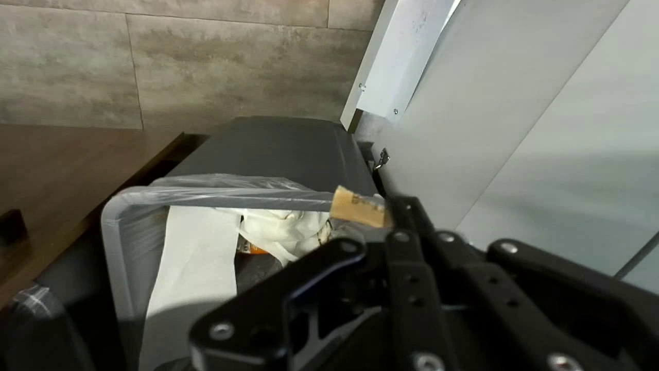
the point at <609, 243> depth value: 26 centimeters.
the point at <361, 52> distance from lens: 90 centimeters.
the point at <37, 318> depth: 51 centimeters.
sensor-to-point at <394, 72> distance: 82 centimeters.
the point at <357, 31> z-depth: 88 centimeters.
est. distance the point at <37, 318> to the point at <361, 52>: 79 centimeters.
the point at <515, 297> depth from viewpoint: 9 centimeters.
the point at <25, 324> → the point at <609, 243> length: 65 centimeters.
